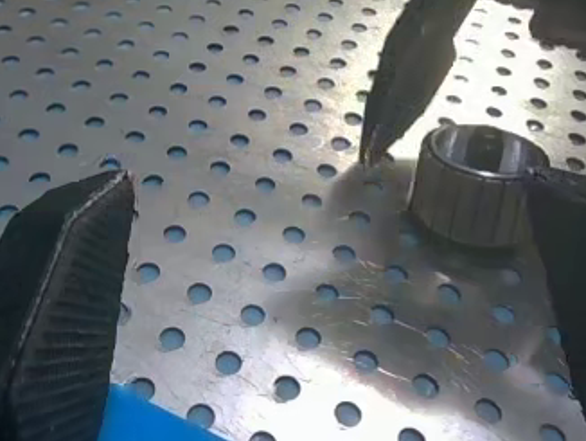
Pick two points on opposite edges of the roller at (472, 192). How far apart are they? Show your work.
True size ≈ 3.8 cm
Edge pixels: (458, 245), (491, 127)
Size in the image = √((491 − 458)² + (245 − 127)²) = 123 px
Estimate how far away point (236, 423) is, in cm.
15.9
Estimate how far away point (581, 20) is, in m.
0.20
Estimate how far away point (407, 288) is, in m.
0.19
